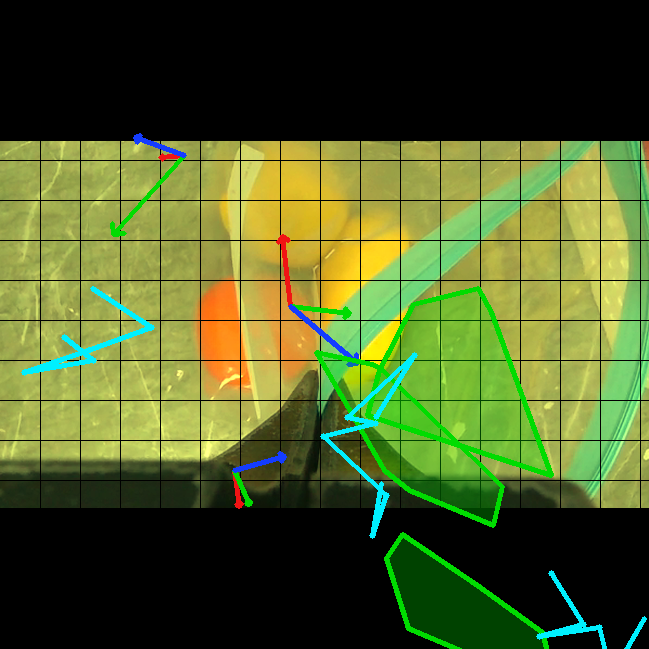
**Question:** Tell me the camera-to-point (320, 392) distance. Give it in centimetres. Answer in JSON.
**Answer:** {"estimate_cm": 12.3}

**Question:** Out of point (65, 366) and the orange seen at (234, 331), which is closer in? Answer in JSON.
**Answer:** {"estimate": "orange seen at (234, 331)"}

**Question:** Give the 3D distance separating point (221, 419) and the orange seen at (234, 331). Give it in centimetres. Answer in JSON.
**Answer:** {"estimate_cm": 9.0}

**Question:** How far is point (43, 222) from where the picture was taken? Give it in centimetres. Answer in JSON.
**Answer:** {"estimate_cm": 31.8}

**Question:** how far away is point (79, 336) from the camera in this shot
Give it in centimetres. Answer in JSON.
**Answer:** {"estimate_cm": 32.8}

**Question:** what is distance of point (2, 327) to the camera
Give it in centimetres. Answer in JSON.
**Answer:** {"estimate_cm": 32.3}

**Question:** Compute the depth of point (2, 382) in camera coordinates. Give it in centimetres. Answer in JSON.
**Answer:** {"estimate_cm": 32.7}

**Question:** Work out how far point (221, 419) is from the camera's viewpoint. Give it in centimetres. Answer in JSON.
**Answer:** {"estimate_cm": 34.5}

